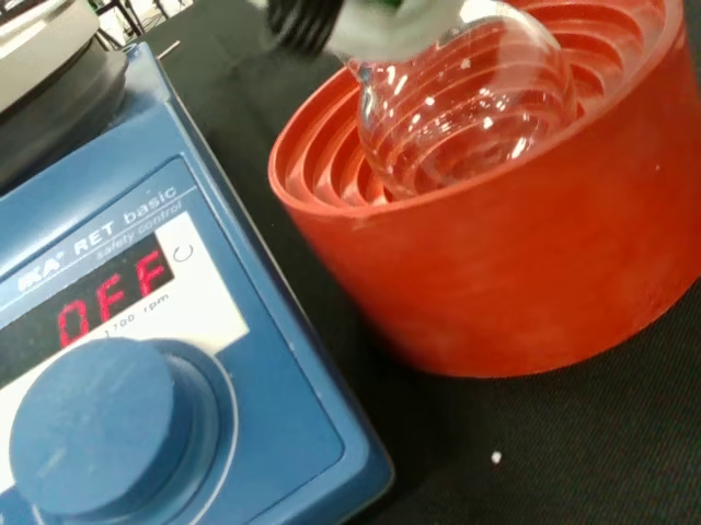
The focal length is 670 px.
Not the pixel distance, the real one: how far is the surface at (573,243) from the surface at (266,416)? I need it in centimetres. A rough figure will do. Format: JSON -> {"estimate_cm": 6}
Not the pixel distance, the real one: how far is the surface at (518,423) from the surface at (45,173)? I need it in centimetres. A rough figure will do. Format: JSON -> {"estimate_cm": 13}
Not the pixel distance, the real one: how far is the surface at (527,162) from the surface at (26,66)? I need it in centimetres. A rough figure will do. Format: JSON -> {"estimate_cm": 15}
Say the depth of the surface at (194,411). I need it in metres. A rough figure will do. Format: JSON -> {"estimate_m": 0.11}
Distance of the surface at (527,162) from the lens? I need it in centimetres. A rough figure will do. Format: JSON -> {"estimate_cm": 11}
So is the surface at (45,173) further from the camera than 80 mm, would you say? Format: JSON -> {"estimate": true}
